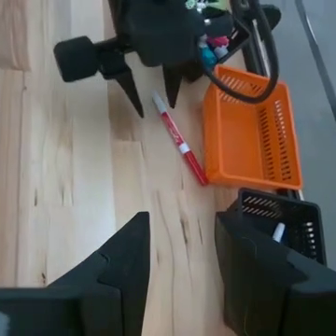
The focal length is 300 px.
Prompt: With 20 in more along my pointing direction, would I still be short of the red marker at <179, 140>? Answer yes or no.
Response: no

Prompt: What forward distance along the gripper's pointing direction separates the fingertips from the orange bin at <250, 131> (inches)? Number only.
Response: 13.0

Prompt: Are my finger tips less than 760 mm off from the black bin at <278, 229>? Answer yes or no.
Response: yes

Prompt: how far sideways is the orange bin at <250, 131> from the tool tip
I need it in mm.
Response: 128 right

